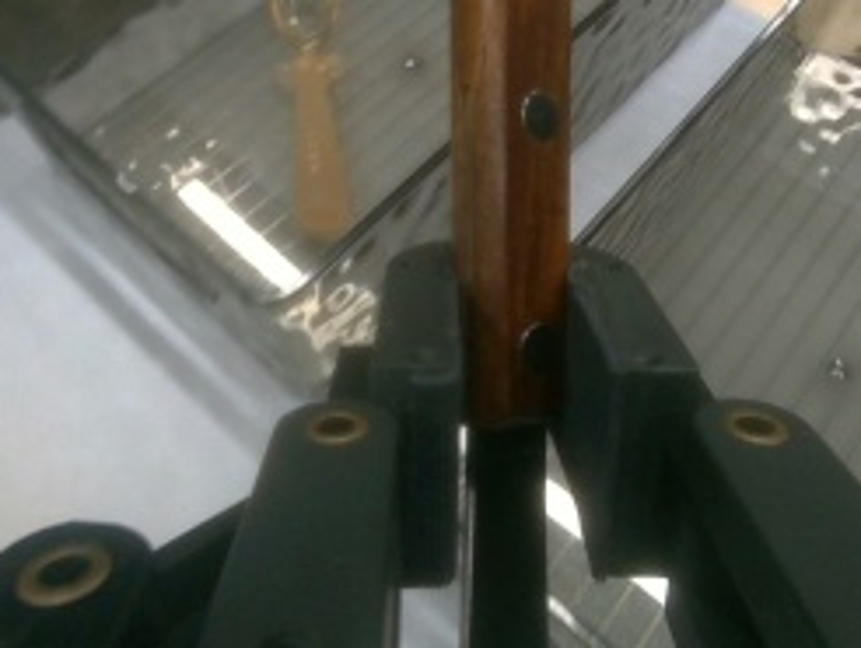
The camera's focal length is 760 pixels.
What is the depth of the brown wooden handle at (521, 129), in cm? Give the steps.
Real span ≈ 1.2 cm
Opposite edges: (453, 129), (568, 129)
Span in the image = 568 - 453 = 115 px
Distance = focal length · real span / span in the image = 760 · 1.2 / 115 = 7.9 cm
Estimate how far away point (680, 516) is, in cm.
6.8
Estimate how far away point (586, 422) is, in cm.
7.7
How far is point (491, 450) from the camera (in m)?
0.083
